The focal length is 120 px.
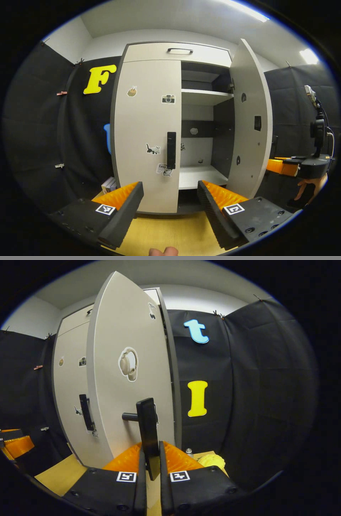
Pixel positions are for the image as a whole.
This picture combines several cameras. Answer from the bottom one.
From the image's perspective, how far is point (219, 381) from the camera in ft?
2.738

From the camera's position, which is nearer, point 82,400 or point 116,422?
point 116,422

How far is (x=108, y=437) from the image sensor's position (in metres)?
0.091

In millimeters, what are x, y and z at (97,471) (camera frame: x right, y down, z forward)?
(-51, 73, 51)

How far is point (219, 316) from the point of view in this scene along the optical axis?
0.827 meters

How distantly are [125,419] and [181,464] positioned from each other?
7.9 cm

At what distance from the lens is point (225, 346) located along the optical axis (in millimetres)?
825

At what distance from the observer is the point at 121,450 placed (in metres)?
0.101

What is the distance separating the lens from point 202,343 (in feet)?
2.651

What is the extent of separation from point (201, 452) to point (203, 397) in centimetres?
57.8

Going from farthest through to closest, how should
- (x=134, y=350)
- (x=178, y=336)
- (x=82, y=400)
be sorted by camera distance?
(x=178, y=336)
(x=82, y=400)
(x=134, y=350)

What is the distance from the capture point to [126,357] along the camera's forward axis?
0.127 metres

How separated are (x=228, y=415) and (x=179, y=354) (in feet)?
2.246

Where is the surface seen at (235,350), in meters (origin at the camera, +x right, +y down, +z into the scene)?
(0.551, -0.351, 0.785)

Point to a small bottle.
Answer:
(188, 452)

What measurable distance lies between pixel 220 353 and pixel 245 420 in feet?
2.023

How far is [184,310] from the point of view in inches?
32.11

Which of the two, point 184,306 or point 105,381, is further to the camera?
point 184,306
